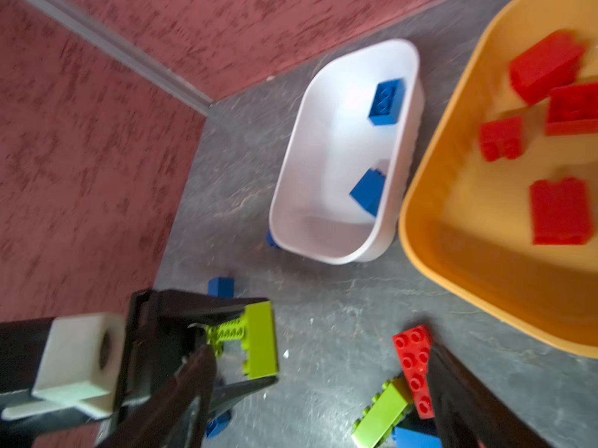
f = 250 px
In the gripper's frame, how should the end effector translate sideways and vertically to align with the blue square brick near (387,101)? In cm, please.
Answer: right by 9 cm, up by 7 cm
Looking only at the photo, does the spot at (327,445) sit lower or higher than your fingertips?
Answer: lower
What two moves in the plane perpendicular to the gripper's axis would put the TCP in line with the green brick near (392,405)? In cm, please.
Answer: right by 7 cm, down by 15 cm
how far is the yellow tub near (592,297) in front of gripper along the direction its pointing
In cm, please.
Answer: 7 cm
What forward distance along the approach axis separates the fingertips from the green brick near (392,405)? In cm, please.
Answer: 6 cm
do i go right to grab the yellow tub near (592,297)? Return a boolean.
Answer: true
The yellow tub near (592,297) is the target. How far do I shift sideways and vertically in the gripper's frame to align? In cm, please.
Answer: right by 20 cm, down by 4 cm
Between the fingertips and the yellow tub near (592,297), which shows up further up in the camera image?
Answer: the yellow tub near (592,297)
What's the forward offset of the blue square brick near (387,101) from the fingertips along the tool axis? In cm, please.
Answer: 28 cm
